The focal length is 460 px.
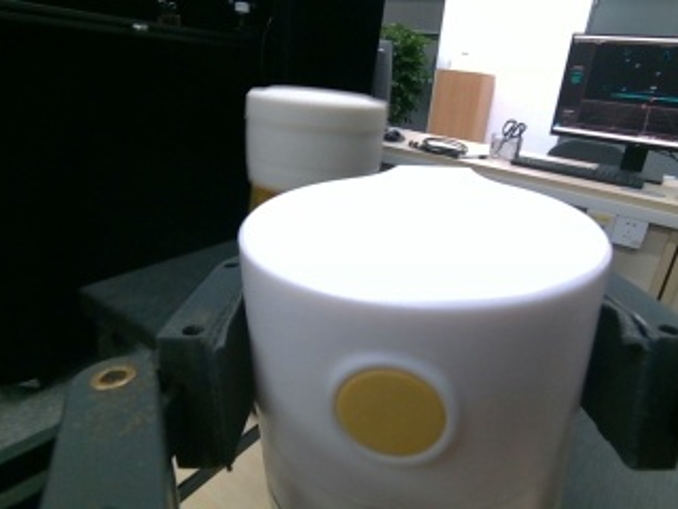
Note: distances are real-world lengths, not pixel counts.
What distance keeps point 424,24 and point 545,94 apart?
121.4 cm

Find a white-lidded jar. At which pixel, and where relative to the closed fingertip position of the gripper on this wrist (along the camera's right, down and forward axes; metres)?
[416,350], offset (-0.006, 0.004, -0.054)

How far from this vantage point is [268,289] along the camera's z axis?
6.7 centimetres

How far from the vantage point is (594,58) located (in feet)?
4.992

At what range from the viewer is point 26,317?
124.0 centimetres

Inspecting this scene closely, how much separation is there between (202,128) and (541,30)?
2735 mm

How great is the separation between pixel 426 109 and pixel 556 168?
2.665 m

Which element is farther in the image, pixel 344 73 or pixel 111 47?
pixel 344 73

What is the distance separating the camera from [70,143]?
3.936 feet

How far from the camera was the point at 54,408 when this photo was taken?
126.4 cm

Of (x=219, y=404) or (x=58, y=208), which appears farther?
(x=58, y=208)

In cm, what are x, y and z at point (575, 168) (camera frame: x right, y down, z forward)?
(80.0, -29.1, 151.3)

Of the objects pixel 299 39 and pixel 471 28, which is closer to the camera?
pixel 299 39

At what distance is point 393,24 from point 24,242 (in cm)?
350.3

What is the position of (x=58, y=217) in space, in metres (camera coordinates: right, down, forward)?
(-0.725, -0.096, 1.230)

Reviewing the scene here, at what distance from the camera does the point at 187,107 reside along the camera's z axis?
142.4cm

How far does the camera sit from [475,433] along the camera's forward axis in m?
0.061

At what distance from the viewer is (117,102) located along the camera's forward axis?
125.7cm
